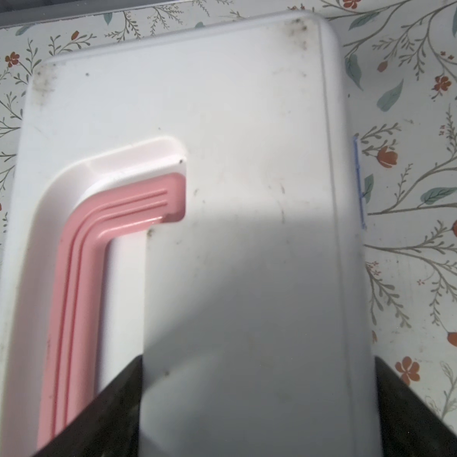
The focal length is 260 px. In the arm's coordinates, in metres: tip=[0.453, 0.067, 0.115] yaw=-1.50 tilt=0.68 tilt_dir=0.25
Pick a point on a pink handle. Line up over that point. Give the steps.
Pink handle: at (121, 212)
Where the gripper would land: (256, 372)
Offset right in the picture ~ -0.051 m
Offset up in the picture ~ 0.056 m
Picture right, in the arm's axes = (cos(yaw), sin(yaw)) = (cos(-1.50), sin(-1.50)) = (0.071, -0.997)
Picture up, in the arm's axes = (-sin(yaw), cos(yaw)) = (0.997, 0.071)
Move = offset right * picture right + offset up * picture up = -0.051 * (0.071, -0.997) + 0.056 * (0.997, 0.071) = (0.052, 0.055) m
Goal = tip + move = (0.453, 0.067) + (0.052, 0.055) = (0.505, 0.122) m
Length of the move = sqrt(0.052**2 + 0.055**2) = 0.076 m
Lined up already (within 0.02 m)? 0.076 >= 0.02, so no
